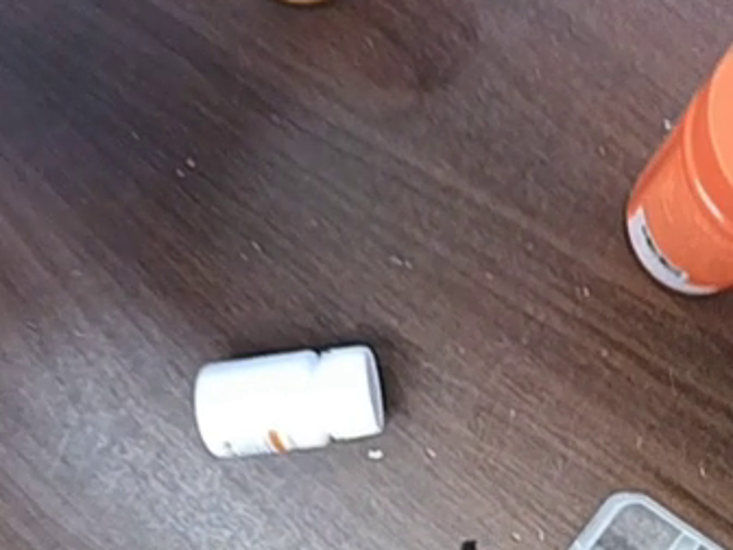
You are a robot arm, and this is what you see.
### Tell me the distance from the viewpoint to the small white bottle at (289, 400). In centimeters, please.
23.5 cm

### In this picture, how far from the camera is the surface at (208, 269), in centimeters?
27.8 cm

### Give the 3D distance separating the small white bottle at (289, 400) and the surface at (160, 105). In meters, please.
0.138 m

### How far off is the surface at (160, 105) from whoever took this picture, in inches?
11.5 in

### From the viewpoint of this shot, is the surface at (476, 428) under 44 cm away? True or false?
True

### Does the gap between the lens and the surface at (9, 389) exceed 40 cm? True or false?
False

